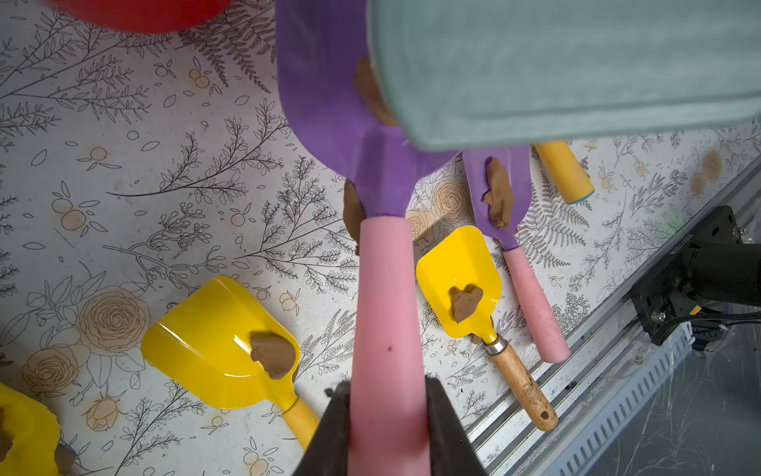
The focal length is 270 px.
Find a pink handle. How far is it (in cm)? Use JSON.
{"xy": [387, 402], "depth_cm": 7.3}
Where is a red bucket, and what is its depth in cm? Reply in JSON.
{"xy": [136, 15], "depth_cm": 15.8}
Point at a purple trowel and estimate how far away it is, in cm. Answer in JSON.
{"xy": [553, 349], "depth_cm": 24.0}
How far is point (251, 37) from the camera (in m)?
0.20
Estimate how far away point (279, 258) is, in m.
0.20
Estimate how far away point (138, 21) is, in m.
0.16
